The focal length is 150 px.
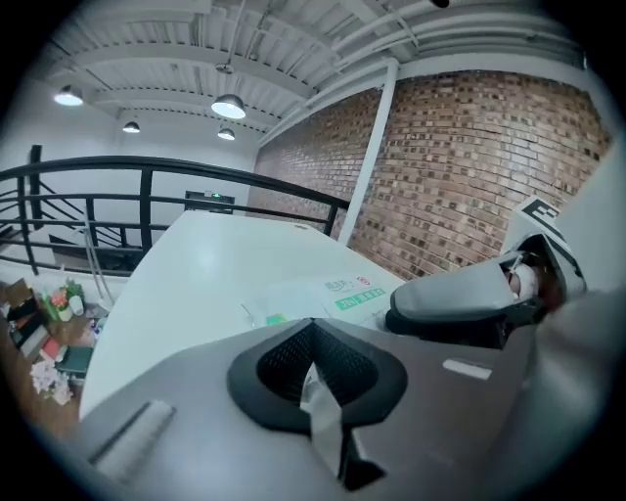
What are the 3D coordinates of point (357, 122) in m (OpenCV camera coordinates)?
(0.485, -1.397, 1.317)

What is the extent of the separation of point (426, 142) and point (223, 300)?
56.22 inches

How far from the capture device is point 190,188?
4021 millimetres

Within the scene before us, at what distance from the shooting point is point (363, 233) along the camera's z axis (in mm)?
1288

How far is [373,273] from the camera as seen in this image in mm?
389

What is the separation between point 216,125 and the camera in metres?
3.644

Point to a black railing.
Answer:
[148, 187]

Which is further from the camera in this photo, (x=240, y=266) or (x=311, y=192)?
(x=311, y=192)

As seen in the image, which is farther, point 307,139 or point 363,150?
point 307,139

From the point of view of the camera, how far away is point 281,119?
11.624 ft

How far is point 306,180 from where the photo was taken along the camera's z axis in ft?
6.933

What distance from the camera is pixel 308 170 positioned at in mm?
2072

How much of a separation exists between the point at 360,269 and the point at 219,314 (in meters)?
0.344

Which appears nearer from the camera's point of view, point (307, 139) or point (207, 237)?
point (207, 237)

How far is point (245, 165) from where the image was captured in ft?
16.103

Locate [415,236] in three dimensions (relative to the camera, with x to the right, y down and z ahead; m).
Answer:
(0.714, -0.085, 0.923)

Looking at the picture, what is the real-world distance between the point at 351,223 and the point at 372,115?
1188 millimetres

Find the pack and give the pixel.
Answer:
(328, 295)

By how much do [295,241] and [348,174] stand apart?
4.220ft
